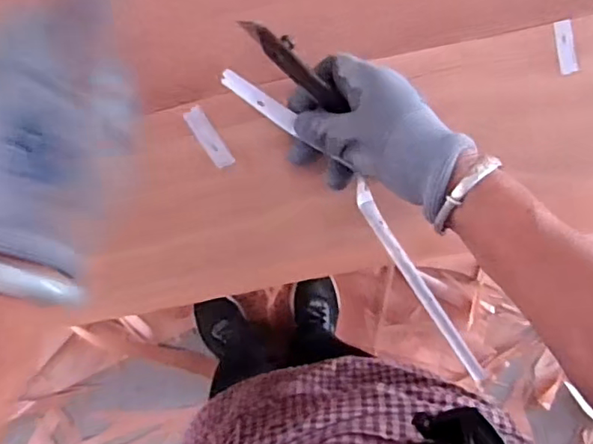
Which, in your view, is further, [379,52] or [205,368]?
[205,368]

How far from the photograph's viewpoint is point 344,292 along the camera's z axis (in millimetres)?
1231

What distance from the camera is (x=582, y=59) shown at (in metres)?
0.430

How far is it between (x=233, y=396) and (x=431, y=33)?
1.718ft

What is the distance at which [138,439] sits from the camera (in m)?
1.196

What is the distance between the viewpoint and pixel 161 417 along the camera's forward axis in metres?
1.204

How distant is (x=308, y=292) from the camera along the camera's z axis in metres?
1.183

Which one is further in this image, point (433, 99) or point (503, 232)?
point (433, 99)

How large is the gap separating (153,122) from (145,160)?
2.7 centimetres

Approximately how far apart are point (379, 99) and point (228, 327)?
88.4 cm

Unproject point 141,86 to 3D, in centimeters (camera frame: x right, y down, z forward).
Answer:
(-10.4, -9.2, 38.6)

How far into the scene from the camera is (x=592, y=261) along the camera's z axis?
0.293m

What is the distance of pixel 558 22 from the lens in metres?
0.414

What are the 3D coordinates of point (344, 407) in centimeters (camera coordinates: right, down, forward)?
(4.4, 16.6, 50.7)

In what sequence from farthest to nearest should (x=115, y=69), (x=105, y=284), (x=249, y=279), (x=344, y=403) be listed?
(x=344, y=403) → (x=249, y=279) → (x=105, y=284) → (x=115, y=69)

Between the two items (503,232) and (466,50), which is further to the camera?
(466,50)

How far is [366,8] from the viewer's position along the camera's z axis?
409 mm

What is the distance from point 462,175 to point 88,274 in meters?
0.245

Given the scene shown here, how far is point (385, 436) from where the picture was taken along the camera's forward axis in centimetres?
40.8

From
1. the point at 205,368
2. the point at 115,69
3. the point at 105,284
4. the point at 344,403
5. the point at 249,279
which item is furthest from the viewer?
the point at 205,368

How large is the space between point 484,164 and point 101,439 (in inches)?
43.56

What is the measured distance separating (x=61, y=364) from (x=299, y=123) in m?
0.958

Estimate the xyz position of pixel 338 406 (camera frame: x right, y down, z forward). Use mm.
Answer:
(39, 167, 514)
